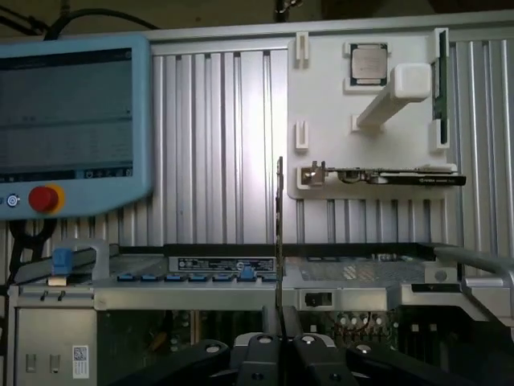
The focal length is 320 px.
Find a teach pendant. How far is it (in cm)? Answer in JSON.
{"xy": [63, 121], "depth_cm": 40.0}
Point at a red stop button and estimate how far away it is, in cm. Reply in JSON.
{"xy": [44, 199], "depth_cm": 37.1}
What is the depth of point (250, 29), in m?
0.420
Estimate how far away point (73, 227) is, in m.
0.427
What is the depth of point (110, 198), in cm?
38.4
